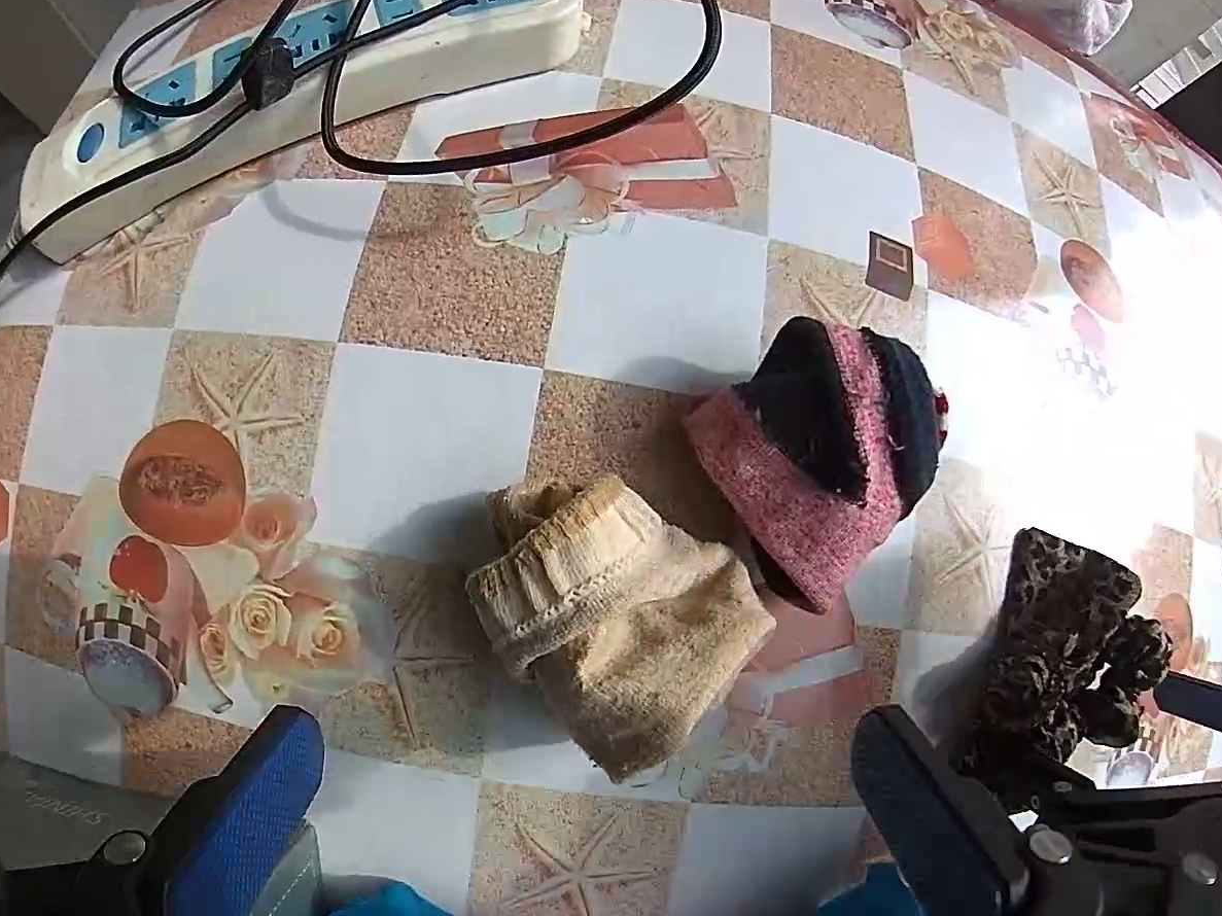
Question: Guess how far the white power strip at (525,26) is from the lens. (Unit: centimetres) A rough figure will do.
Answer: 17 centimetres or so.

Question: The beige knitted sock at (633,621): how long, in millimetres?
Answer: 74 millimetres, roughly.

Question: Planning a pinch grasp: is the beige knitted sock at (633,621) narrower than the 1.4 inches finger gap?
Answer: No.

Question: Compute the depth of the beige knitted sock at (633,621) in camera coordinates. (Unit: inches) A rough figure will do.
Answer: 6 inches or so.

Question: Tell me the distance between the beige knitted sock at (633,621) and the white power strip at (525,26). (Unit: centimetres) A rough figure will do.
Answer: The distance is about 20 centimetres.

